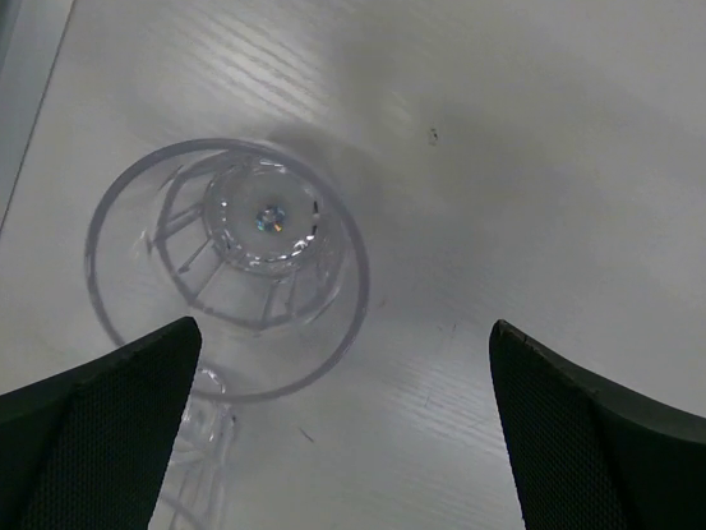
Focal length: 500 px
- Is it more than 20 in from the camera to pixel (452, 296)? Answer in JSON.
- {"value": false}
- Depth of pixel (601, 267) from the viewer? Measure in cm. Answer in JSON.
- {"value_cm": 24.2}
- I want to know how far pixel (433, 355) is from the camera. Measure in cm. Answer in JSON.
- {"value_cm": 25.8}
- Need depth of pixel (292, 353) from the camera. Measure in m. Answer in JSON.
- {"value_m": 0.257}
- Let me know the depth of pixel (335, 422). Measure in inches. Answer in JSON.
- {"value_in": 10.7}
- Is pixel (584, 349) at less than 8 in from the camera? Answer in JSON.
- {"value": false}
